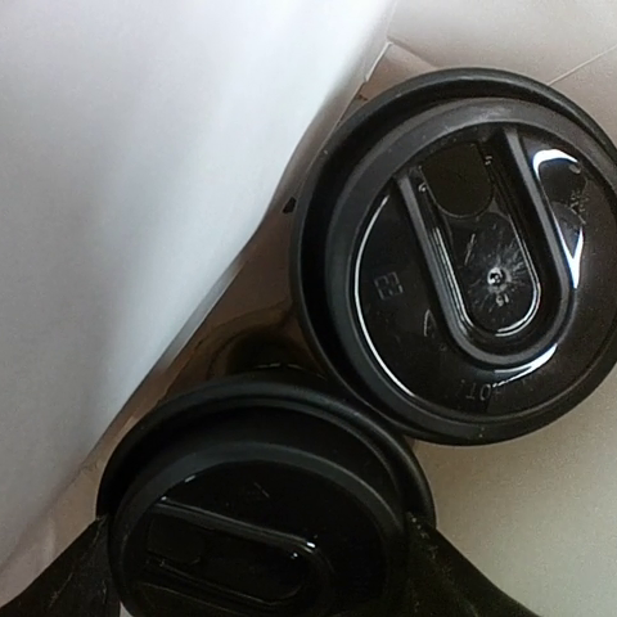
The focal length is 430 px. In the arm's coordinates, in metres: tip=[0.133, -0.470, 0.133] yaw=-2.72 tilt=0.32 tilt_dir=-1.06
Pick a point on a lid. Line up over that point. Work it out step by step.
Lid: pixel (259, 498)
Where the gripper would land: (257, 542)
Gap right in the image ≈ 0.001 m
Gap up in the image ≈ 0.017 m
Image right, in the arm's axes = (cos(yaw), sin(yaw)) = (cos(-2.72), sin(-2.72)) = (-0.912, -0.409)
Image up, in the arm's axes = (-sin(yaw), cos(yaw)) = (0.409, -0.912)
Move = gap right * image right + gap up * image up = 0.001 * (-0.912, -0.409) + 0.017 * (0.409, -0.912) = (0.006, -0.016) m
New position = tip + move = (0.133, -0.470) + (0.006, -0.016) = (0.139, -0.486) m
Length of the move = sqrt(0.006^2 + (-0.016)^2) = 0.017 m
Lined up already (within 0.02 m)? 0.017 < 0.02, so yes
